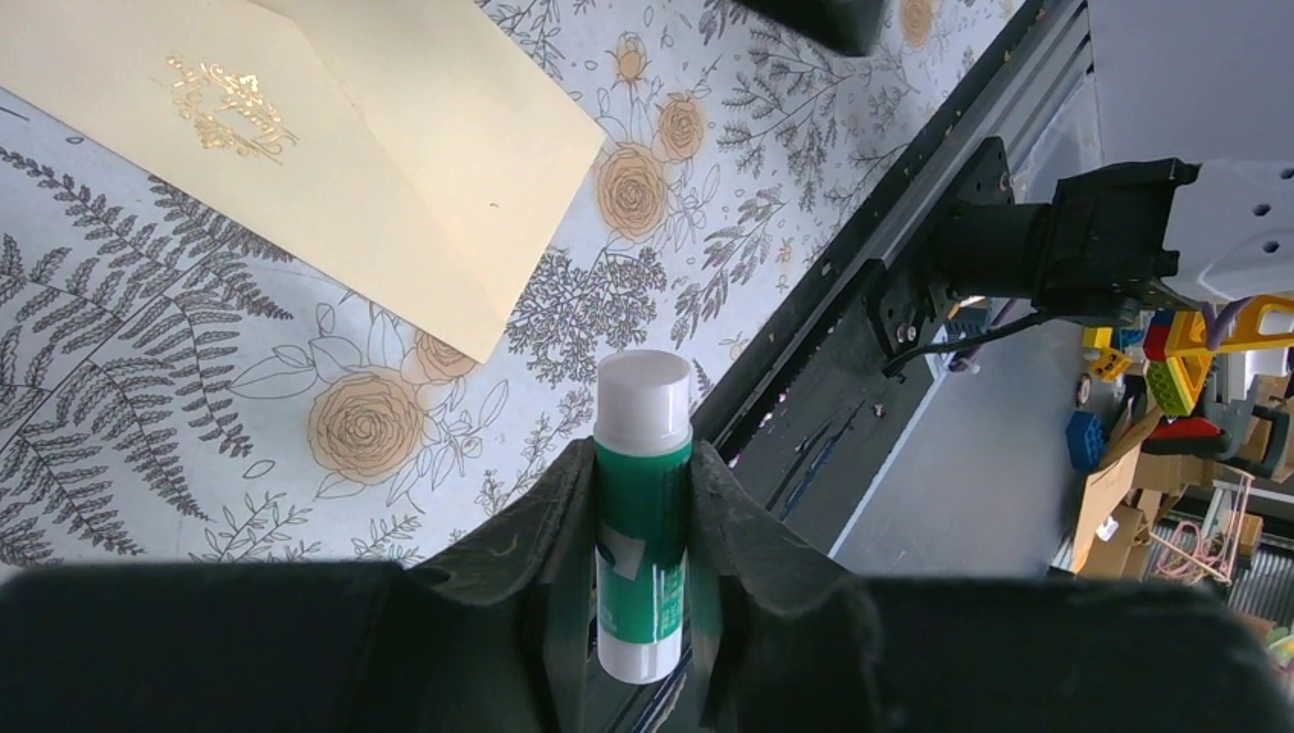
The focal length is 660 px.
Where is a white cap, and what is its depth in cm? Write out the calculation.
Position in the image: (644, 377)
Edges: (642, 350), (642, 455)
Size in the image = 455 − 350 = 105 px
Real size ≈ 2.0 cm
Distance = focal length × real size / size in the image = 660 × 2.0 / 105 = 12.6 cm
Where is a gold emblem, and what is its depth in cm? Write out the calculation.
Position in the image: (217, 98)
Edges: (222, 147), (238, 75)
Size in the image = √((238 − 222)² + (147 − 75)²) = 74 px
Real size ≈ 2.1 cm
Distance = focal length × real size / size in the image = 660 × 2.1 / 74 = 18.7 cm
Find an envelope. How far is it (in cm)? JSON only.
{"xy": [362, 122], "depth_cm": 21.2}
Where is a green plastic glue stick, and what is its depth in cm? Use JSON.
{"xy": [644, 426], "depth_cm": 12.0}
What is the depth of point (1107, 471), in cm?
74.7
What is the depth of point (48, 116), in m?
0.17
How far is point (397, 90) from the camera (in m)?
0.22
